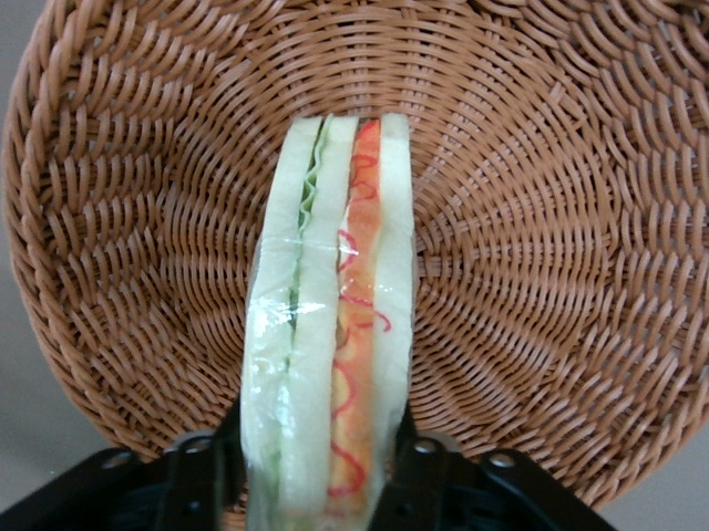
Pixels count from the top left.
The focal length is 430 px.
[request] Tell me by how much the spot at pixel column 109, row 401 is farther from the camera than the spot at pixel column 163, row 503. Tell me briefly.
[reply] Estimated 102 mm.
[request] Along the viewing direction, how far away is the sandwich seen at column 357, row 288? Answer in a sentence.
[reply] The depth is 132 mm.
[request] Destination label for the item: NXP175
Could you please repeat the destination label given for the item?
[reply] NXP175
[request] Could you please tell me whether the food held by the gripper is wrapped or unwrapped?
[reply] Wrapped in clear plastic
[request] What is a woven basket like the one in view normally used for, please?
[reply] It is normally used for holding or carrying items such as food.
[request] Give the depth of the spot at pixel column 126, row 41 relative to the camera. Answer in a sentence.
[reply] The depth is 153 mm.
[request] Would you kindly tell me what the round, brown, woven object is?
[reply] It is a wicker basket.
